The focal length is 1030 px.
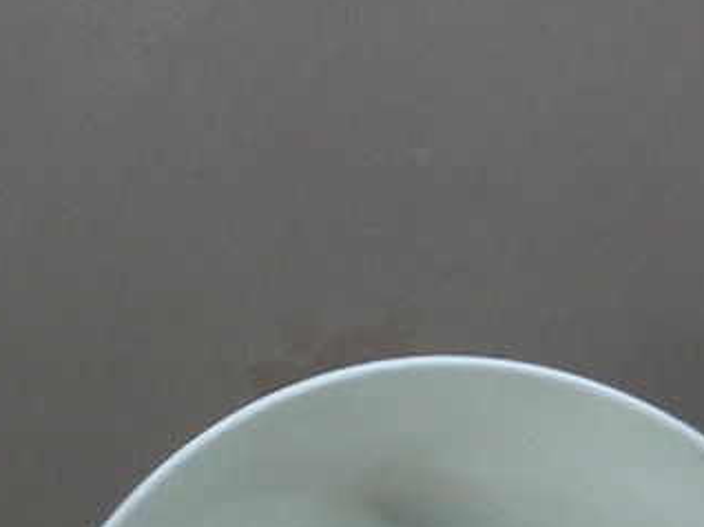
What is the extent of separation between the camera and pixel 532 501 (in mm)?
165

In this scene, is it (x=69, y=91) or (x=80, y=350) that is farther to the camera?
(x=69, y=91)

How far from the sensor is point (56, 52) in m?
0.22

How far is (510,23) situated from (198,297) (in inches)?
3.58

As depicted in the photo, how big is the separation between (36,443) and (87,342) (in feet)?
0.07

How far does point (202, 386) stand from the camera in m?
0.20

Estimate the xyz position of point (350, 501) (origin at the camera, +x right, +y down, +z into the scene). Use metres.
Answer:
(0.000, 0.039, 0.168)

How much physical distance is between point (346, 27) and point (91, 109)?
5.7 centimetres

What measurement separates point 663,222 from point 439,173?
0.152 feet

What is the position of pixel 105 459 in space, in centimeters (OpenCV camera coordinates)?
(-4.6, 3.6, 19.0)

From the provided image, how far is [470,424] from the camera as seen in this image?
15.7 centimetres

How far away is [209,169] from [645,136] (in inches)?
3.58

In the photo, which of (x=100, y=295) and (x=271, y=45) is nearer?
(x=100, y=295)

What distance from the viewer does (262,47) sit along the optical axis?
22.3 cm

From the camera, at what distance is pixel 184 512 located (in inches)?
5.84

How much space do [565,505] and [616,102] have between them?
9.5 centimetres

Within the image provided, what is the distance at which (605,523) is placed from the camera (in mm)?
161

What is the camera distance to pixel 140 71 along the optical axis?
221 mm

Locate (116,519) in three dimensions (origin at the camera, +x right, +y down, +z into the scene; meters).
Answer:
(-0.032, 0.034, 0.137)

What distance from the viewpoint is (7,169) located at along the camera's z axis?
21.1 cm
